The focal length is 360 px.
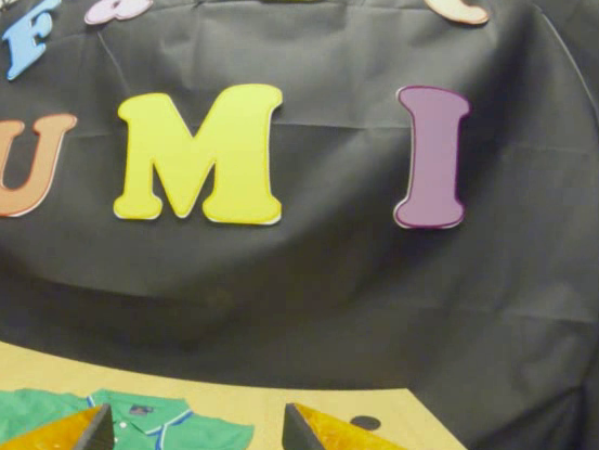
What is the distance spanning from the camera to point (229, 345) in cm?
65.8

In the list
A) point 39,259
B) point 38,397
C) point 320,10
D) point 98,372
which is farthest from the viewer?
point 320,10

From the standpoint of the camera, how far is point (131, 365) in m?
0.647

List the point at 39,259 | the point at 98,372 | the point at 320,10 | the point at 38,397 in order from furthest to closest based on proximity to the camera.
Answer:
the point at 320,10 → the point at 39,259 → the point at 98,372 → the point at 38,397

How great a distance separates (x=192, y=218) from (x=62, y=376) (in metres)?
0.457

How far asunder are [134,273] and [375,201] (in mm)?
505

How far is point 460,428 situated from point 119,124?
1.082 m

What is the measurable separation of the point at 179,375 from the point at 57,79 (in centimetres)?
93.4

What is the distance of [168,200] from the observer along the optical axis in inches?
25.88

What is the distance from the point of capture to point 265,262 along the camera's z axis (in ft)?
2.108

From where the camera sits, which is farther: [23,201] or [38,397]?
[23,201]

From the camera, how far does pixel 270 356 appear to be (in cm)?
65.9

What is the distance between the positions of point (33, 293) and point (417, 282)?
0.858 m

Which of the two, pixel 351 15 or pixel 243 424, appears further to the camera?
pixel 351 15

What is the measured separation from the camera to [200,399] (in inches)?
21.10

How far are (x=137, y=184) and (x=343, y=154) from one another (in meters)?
0.426

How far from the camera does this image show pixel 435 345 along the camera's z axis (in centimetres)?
64.2

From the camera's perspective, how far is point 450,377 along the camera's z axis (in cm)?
61.6

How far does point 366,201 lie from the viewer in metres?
0.636

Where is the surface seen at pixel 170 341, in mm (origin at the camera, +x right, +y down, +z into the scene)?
(-265, 280, 654)

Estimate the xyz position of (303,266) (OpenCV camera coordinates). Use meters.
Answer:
(0.009, 0.087, 0.650)

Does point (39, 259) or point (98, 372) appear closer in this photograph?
point (98, 372)

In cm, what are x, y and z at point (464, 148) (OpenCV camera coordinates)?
(33.8, -17.5, 61.8)
